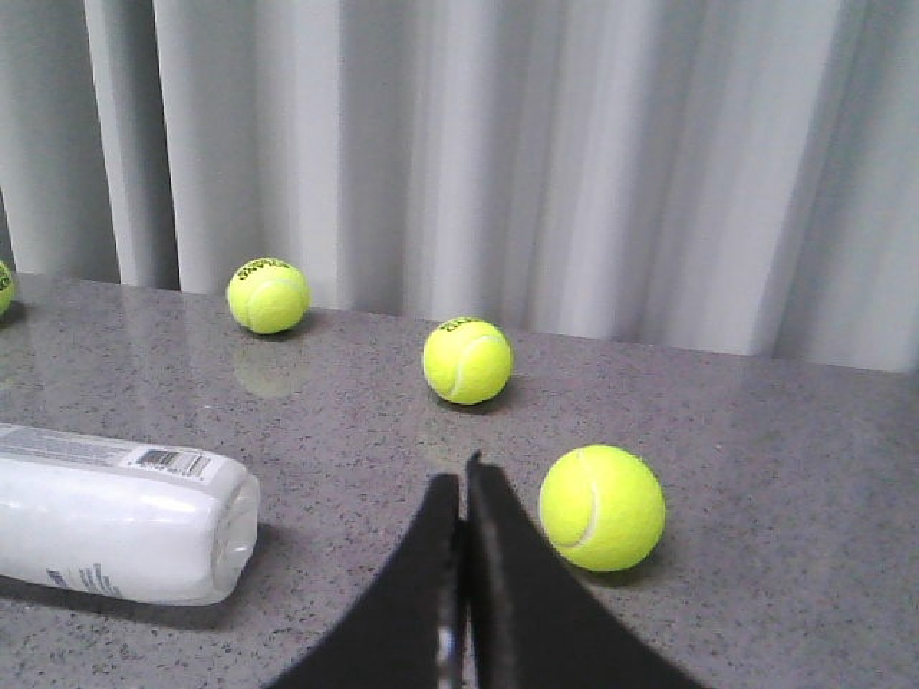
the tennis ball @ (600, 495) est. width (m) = 0.07
